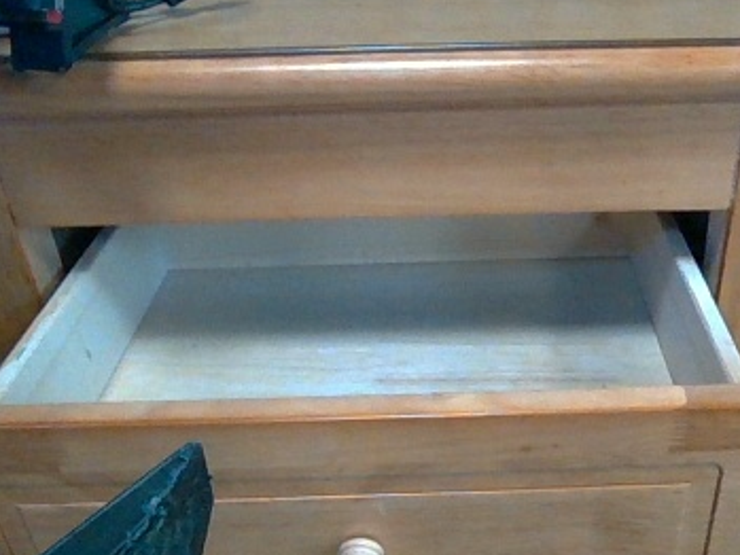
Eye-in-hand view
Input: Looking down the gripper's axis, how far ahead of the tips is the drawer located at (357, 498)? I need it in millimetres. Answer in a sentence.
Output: The along-axis distance from the fingertips to the drawer located at (357, 498) works out to 168 millimetres.
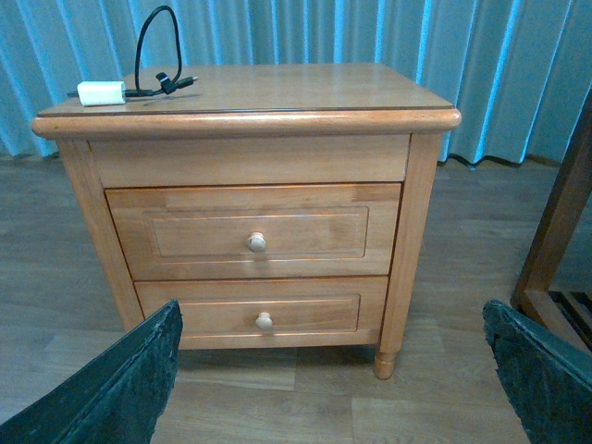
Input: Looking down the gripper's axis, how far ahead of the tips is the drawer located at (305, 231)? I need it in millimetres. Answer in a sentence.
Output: The along-axis distance from the fingertips to the drawer located at (305, 231) works out to 341 millimetres.
